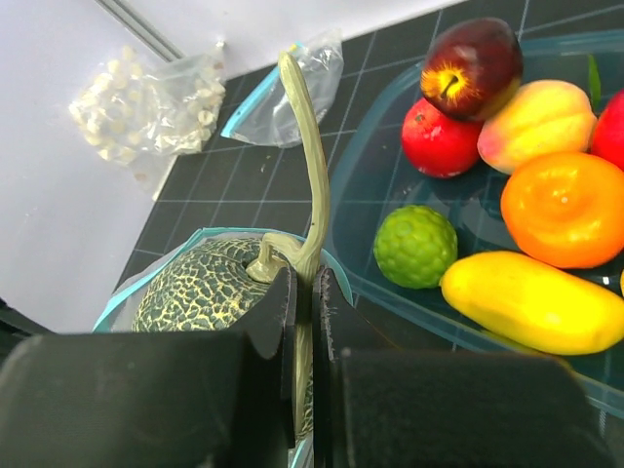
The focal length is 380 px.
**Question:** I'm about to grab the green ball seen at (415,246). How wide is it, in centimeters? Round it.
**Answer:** 7

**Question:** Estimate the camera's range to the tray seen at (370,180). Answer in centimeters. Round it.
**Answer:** 46

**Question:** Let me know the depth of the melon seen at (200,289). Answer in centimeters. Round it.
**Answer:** 17

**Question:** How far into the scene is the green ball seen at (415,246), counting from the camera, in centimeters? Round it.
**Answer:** 31

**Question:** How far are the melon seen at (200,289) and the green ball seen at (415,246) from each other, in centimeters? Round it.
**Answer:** 19

